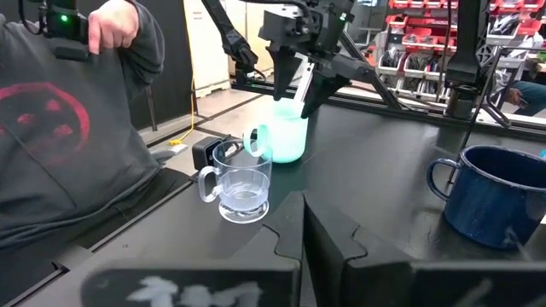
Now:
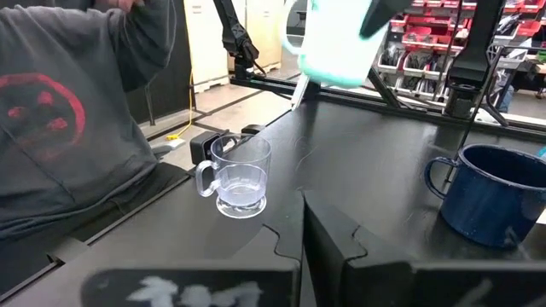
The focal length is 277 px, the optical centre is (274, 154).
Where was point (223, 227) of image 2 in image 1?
[225, 231]
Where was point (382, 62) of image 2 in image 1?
[383, 64]
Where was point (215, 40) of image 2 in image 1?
[215, 46]
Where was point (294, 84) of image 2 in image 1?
[295, 88]
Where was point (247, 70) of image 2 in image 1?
[248, 74]
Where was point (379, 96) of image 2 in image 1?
[380, 98]
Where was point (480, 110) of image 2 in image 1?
[482, 110]
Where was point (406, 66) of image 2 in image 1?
[407, 67]
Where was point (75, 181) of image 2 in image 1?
[79, 187]
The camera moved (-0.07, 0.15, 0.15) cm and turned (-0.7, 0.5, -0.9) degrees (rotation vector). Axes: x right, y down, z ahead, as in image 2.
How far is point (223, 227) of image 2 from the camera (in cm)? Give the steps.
Same point in image 1: (225, 231)
Lens distortion: small
Corrected for the turn = (225, 231) rotated by (0.7, -0.5, 0.9) degrees = (221, 227)
Shift in x = 221 - 223 = -2 px, too small to triangulate
Estimated depth ≈ 33.4 cm
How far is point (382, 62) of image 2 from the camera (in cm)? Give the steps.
Same point in image 1: (383, 64)
Lens distortion: small
Corrected for the turn = (383, 64) rotated by (0.7, -0.5, 0.9) degrees = (382, 62)
Shift in x = 382 - 382 = 0 px, too small to triangulate
Estimated depth ≈ 210.9 cm
